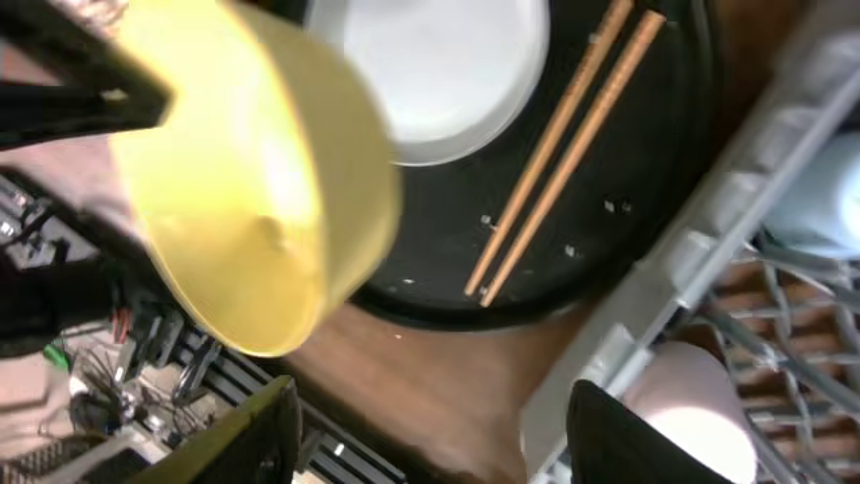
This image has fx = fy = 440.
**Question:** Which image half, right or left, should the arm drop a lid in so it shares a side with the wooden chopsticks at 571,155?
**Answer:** right

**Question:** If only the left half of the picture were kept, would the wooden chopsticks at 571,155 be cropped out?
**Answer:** yes

